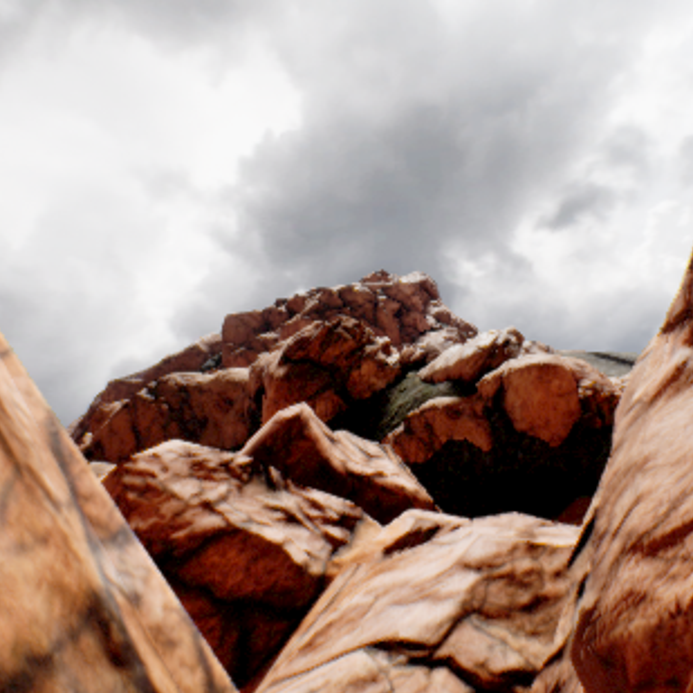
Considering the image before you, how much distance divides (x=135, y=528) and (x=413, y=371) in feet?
137

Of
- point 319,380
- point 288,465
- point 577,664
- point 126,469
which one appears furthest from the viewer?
point 319,380

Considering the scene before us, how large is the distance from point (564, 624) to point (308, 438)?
619 inches

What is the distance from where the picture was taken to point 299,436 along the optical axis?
80.7 feet

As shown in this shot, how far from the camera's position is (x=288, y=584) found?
1812 centimetres

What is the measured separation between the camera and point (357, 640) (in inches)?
512

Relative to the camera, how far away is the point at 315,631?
1559 centimetres

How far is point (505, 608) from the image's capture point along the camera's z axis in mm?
11868

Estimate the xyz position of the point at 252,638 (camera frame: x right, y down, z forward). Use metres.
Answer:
(-2.03, 6.32, 17.71)

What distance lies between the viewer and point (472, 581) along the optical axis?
486 inches

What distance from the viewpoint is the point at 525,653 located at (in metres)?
11.1

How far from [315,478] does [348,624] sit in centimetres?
1047

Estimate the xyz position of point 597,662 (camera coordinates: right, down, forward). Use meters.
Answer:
(2.24, 2.70, 6.78)

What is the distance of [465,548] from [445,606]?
63.5 inches

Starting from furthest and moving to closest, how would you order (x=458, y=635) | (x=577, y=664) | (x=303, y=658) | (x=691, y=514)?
(x=303, y=658) → (x=458, y=635) → (x=577, y=664) → (x=691, y=514)

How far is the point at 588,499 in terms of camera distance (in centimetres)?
3905

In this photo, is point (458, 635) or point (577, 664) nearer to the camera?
point (577, 664)

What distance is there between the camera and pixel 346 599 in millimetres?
15308

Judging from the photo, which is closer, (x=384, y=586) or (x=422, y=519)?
(x=384, y=586)

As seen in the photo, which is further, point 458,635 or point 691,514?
point 458,635

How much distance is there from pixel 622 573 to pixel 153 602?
15.3 ft

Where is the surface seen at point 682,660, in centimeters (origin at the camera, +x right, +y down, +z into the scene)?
(258, 232, 582)

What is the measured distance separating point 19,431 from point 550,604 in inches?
339
